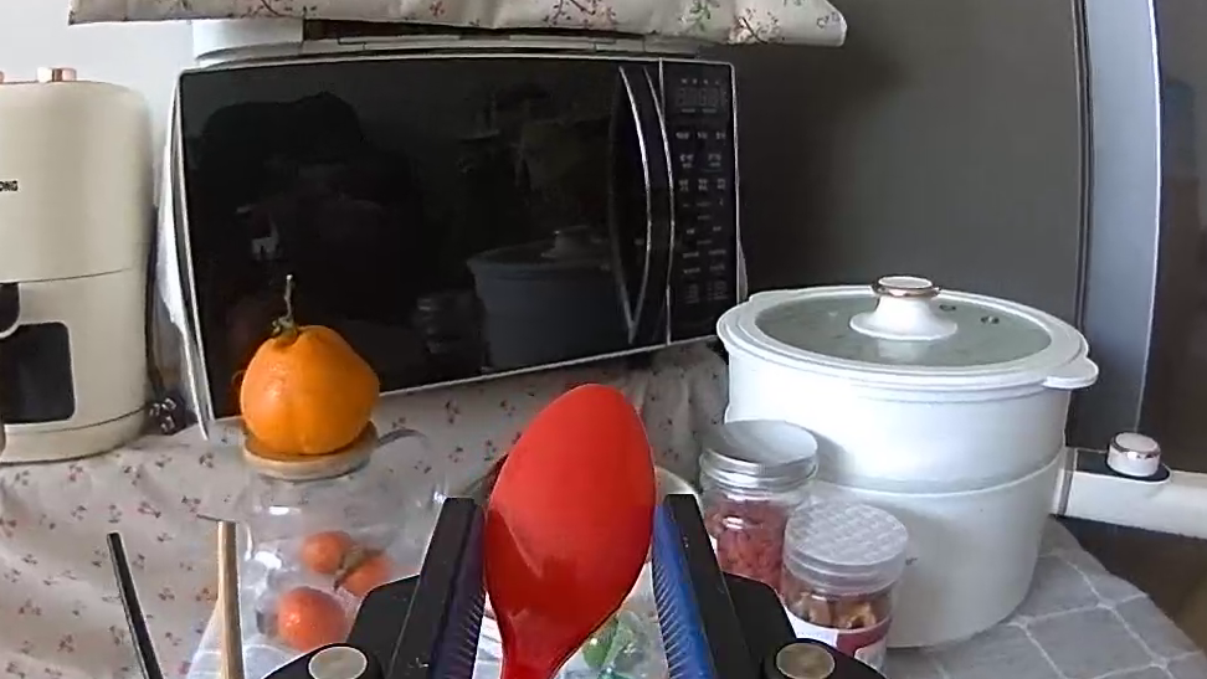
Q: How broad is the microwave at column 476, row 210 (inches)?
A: ~10 inches.
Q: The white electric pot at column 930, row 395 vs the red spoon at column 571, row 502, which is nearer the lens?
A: The red spoon.
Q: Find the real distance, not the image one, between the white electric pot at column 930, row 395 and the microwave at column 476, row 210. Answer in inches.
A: ~13 inches.
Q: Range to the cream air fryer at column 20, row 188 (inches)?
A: ~17 inches.
